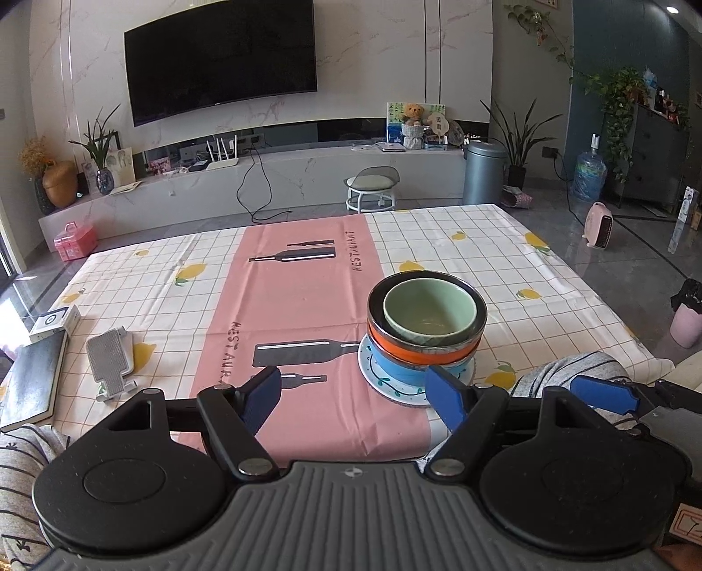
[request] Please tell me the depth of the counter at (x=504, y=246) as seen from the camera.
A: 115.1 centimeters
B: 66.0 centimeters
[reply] B
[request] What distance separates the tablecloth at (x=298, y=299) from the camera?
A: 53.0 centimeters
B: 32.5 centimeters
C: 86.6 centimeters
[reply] A
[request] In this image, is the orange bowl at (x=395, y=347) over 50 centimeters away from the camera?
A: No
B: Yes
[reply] A
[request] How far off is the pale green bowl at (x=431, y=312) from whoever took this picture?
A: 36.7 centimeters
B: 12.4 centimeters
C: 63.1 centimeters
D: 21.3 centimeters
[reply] A
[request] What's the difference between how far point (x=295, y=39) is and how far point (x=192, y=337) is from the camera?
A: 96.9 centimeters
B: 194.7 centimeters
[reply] A
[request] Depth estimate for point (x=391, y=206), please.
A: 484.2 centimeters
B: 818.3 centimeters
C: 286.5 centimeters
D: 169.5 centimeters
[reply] D
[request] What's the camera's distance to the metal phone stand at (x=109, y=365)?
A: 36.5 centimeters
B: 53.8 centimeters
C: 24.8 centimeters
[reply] A
